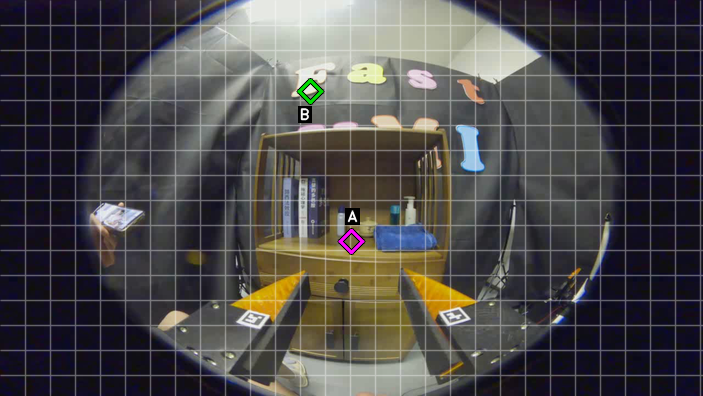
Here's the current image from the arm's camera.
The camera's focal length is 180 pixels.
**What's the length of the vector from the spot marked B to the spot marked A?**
About 92.4 centimeters.

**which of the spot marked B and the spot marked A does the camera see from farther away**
The spot marked B.

